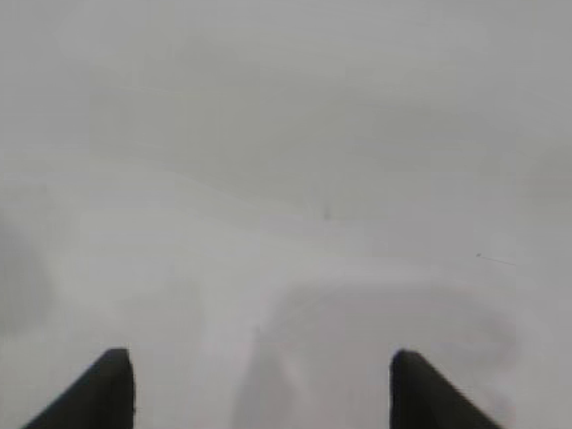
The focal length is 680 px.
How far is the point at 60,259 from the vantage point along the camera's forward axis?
298 millimetres

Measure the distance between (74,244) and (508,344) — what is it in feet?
0.606

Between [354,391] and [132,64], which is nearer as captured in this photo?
[354,391]

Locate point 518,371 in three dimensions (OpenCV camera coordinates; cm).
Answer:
(8.6, 5.9, 25.9)

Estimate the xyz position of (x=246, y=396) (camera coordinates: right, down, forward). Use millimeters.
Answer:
(-16, 72, 271)

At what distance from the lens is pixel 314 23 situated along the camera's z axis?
0.311m

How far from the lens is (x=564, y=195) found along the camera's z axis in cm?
27.4

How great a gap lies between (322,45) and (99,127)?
108mm

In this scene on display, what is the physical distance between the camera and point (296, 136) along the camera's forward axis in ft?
0.977

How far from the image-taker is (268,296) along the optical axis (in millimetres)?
280

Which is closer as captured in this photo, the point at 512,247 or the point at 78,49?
the point at 512,247

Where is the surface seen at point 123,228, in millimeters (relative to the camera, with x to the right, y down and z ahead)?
(-71, 6, 298)

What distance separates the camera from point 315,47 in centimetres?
30.7

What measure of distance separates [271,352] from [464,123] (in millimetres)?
124

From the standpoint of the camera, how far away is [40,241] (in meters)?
0.302

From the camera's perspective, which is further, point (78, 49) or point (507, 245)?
point (78, 49)

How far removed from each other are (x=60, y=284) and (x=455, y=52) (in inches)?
7.76

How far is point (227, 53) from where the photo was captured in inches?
12.34

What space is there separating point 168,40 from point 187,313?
12.9 centimetres

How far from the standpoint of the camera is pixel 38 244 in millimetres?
302

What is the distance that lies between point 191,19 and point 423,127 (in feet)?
0.394
